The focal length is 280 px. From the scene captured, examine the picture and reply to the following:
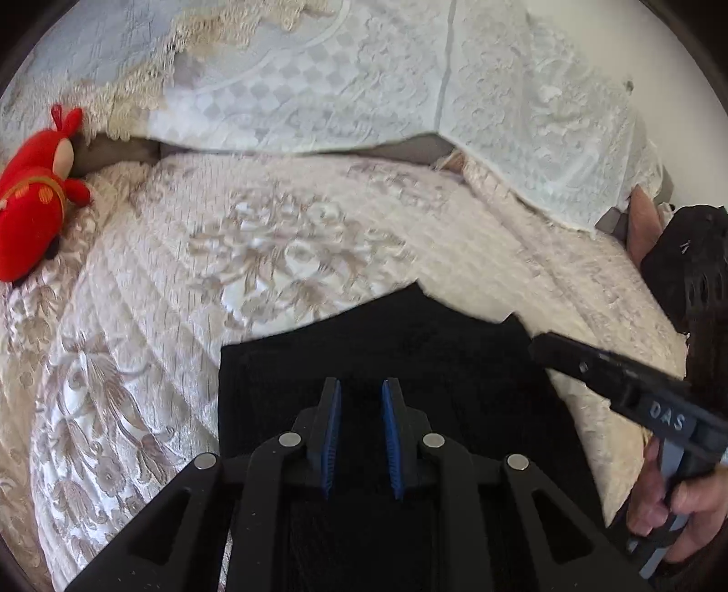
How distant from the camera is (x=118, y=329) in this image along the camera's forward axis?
14.6 cm

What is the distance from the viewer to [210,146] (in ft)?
1.085

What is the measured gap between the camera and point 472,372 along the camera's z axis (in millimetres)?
177

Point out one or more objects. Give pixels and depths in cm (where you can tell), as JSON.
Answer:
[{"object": "black pants", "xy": [410, 346], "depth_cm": 18.1}, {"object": "red plush toy", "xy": [34, 205]}, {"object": "cream embroidered bedspread", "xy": [255, 255], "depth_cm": 21.5}]

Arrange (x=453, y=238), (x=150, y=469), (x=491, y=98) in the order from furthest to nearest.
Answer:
(x=491, y=98)
(x=453, y=238)
(x=150, y=469)

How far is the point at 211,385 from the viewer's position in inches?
5.59

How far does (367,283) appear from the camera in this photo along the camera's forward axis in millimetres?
219

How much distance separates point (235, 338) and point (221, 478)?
115 millimetres

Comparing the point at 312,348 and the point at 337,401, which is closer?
the point at 337,401

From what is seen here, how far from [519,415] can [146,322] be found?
26.8 cm

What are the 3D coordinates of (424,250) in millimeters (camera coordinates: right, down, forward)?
(65, -62, 267)

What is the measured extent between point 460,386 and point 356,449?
0.259ft

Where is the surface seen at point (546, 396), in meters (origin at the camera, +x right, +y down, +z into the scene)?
(0.143, 0.063, 0.171)

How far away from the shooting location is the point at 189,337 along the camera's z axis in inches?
6.19

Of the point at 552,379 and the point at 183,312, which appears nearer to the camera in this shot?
the point at 183,312

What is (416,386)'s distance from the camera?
0.544 ft

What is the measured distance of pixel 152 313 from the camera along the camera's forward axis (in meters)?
0.162

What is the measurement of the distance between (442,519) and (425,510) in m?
0.095
